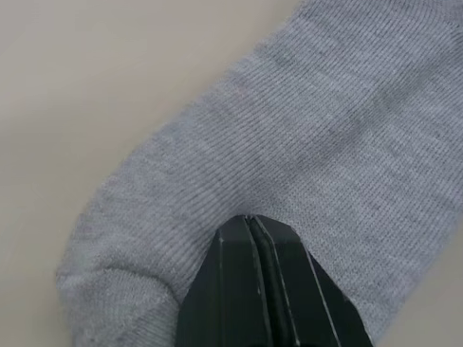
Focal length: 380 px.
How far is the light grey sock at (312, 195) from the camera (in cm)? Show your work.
Actual size: about 7.3 cm
Edges: (211, 89), (407, 294)
Apparent size = sqrt((407 - 211)^2 + (294 - 89)^2) = 284 px
Distance from the camera = focal length * actual size / apparent size = 380 * 7.3 / 284 = 9.8 cm
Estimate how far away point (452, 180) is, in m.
0.100
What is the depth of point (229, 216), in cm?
8.8
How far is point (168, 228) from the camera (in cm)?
8.3
